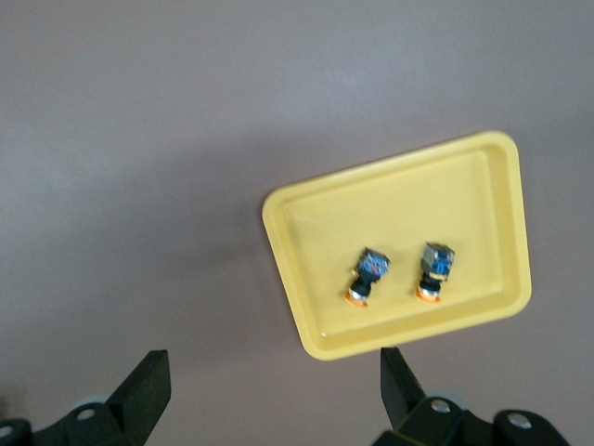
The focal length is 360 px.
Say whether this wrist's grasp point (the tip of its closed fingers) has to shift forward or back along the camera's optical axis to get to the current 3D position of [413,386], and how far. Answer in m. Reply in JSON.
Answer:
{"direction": "back", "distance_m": 0.047}

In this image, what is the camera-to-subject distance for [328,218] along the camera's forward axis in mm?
496

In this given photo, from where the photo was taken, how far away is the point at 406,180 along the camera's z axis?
48.1cm

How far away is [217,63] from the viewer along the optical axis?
436 mm

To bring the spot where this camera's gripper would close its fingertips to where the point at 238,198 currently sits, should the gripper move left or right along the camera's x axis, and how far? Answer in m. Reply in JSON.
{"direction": "left", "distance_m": 0.070}

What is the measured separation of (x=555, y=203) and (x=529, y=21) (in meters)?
0.235

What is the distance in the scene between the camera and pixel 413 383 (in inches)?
4.65

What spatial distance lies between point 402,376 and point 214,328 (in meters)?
0.460

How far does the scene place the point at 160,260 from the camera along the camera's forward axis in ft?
1.668

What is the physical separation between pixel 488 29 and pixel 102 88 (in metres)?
0.477

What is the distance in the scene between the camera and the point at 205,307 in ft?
1.738

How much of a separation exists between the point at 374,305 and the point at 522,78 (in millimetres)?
356

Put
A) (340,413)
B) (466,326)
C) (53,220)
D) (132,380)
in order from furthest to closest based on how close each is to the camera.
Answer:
(340,413) > (466,326) > (53,220) > (132,380)

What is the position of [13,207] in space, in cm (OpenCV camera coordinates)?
(-38.9, -2.3, 48.5)

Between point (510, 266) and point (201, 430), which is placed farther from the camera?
point (201, 430)

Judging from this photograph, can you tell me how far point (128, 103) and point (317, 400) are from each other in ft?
1.696

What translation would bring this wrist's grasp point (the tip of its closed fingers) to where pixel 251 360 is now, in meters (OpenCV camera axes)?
(-0.064, 0.152, 0.393)

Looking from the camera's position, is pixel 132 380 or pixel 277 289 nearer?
pixel 132 380

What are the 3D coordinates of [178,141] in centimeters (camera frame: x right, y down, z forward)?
(-15.5, -10.7, 46.2)

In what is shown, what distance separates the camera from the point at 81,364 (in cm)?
55.7

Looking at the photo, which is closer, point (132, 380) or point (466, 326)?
point (132, 380)

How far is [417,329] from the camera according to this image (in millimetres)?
518

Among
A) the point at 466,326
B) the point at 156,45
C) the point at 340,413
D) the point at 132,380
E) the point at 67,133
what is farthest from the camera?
the point at 340,413

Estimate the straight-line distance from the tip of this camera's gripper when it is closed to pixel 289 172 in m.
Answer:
0.336

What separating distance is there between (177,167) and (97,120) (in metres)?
0.114

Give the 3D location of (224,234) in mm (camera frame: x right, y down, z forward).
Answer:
(-104, 14, 498)

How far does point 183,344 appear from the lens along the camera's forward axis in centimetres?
54.8
